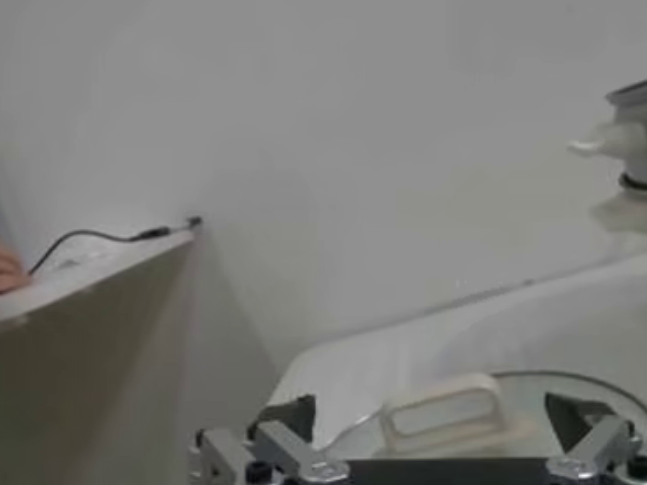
How far from the white handle at column 440, row 417 is point column 518, row 130 in centimeters?
43.0

Need the farther of point column 49, row 79 and the white handle at column 440, row 417 from the camera.
point column 49, row 79

ok so point column 561, row 132 and point column 69, row 293, which one is further away from the camera in this shot
point column 561, row 132

